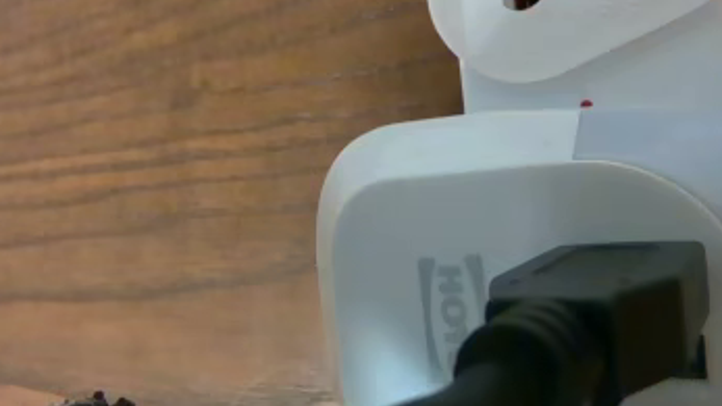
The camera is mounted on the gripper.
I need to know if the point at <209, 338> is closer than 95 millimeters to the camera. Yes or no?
No.

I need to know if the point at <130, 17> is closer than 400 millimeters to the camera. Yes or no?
Yes.

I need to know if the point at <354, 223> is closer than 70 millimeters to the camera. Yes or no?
No.

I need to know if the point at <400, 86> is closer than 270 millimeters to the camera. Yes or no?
Yes.

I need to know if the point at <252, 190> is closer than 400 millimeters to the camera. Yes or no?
Yes.

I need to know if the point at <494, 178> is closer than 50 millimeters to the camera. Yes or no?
No.

